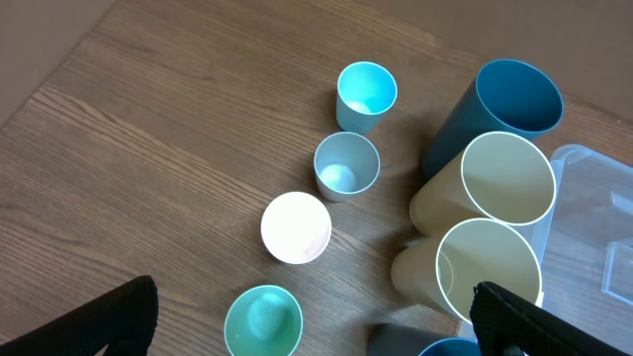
Are the gripper fingertips closer than 6.5 inches to the grey-blue cup seen at (346,154)? No
